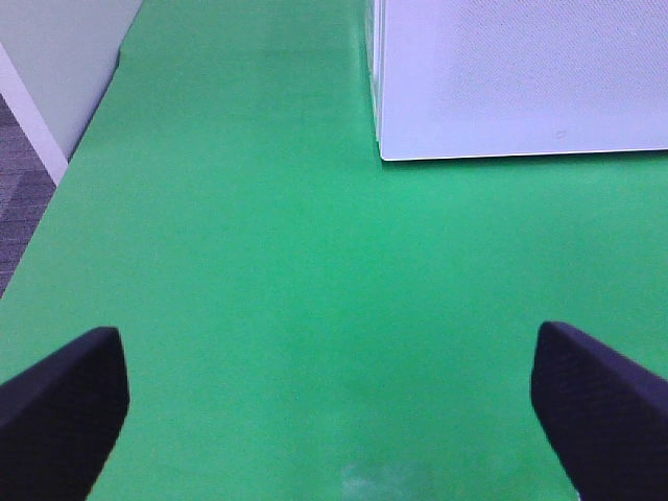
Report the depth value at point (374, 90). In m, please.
About 0.588 metres from the camera.
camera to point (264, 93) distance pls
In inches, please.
It's about 26.7 inches away.
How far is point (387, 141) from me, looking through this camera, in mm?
Close to 526 millimetres.
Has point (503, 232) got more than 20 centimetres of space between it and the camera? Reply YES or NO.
YES
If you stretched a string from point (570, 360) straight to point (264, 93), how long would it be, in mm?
That's roughly 624 millimetres.
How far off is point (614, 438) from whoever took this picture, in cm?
9.2 centimetres from the camera.
